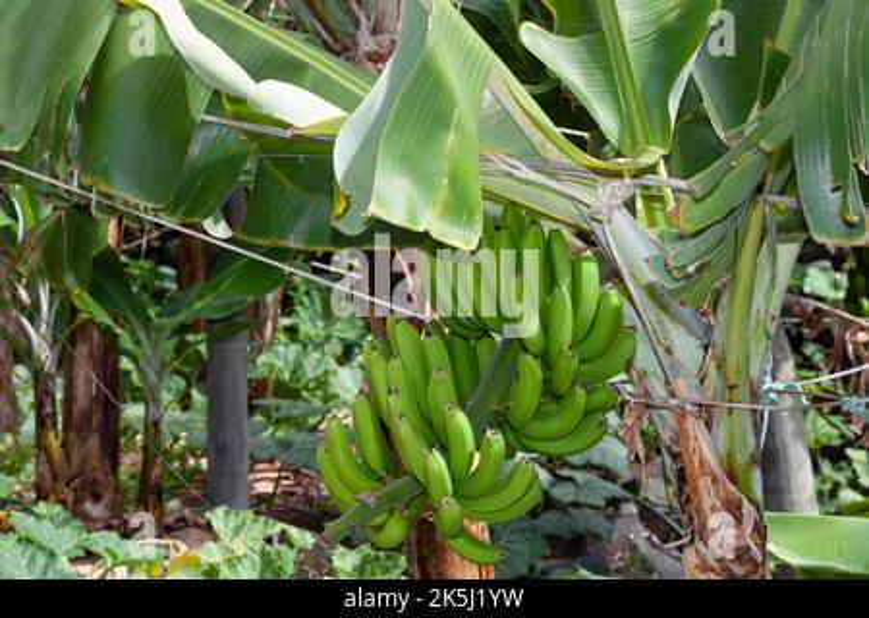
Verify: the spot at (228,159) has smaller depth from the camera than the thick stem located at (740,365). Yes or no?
no
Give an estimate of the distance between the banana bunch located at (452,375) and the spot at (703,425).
approx 59 cm
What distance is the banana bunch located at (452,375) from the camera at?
402 cm.
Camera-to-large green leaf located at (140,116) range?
Maybe 398 cm.
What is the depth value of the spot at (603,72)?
The camera is 368 cm from the spot at (603,72).
